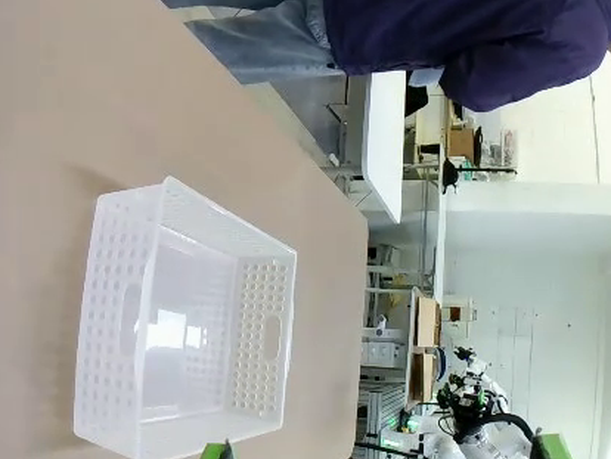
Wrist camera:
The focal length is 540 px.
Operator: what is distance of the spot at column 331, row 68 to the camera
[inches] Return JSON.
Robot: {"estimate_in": 49.2}
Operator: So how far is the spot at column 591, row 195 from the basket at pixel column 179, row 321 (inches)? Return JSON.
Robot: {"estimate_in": 153.0}
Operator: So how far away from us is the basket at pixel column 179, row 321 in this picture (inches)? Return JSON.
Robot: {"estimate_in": 20.8}
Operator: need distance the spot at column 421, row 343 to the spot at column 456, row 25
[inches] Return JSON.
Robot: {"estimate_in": 64.1}
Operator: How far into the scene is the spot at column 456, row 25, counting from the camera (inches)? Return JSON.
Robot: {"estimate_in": 41.5}
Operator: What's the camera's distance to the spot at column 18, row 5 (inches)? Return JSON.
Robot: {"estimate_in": 12.4}
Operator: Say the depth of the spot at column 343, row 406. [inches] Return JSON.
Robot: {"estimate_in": 44.6}
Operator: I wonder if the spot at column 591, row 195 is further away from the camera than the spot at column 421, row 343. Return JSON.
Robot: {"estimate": true}
